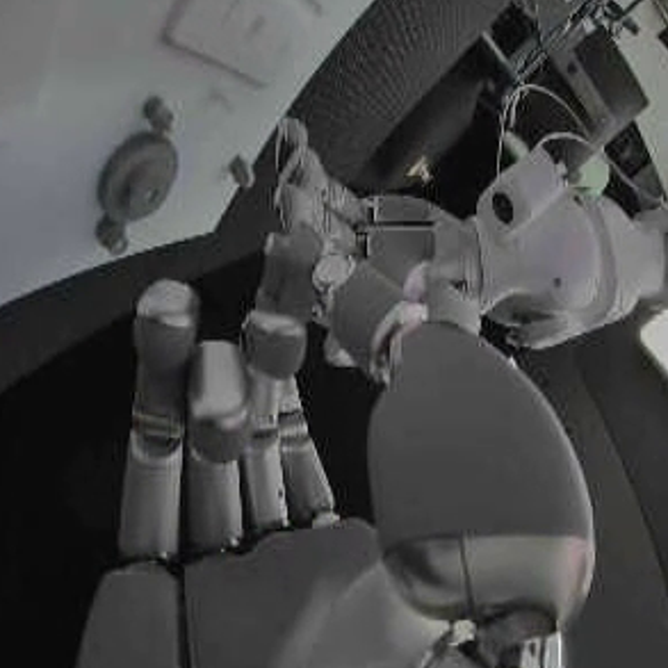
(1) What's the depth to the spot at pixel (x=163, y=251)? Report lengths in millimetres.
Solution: The spot at pixel (x=163, y=251) sits about 292 mm away.
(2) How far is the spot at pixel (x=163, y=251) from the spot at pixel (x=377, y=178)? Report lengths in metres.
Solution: Estimated: 1.29 m.
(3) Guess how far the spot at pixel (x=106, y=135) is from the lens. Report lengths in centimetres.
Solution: Estimated at 14 cm.
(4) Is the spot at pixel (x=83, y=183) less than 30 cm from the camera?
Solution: Yes
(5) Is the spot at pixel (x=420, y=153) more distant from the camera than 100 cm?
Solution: Yes
